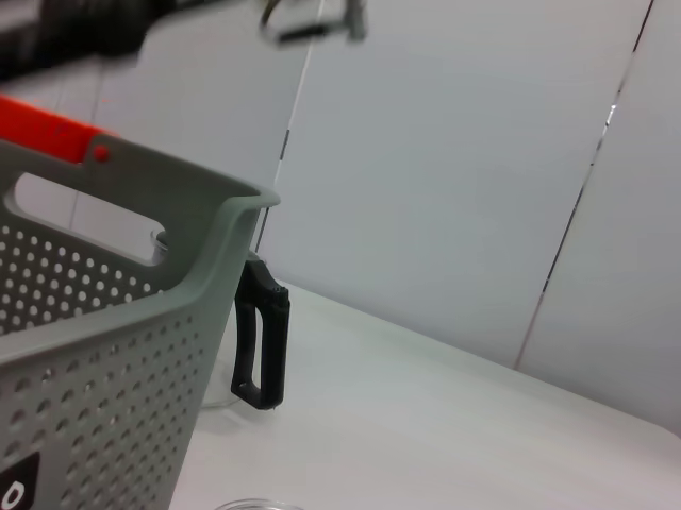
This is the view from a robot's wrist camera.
What is the distance between the camera and the black handle at [259, 292]?
47 cm

Next: overall length of the black handle at [259, 292].
11 cm

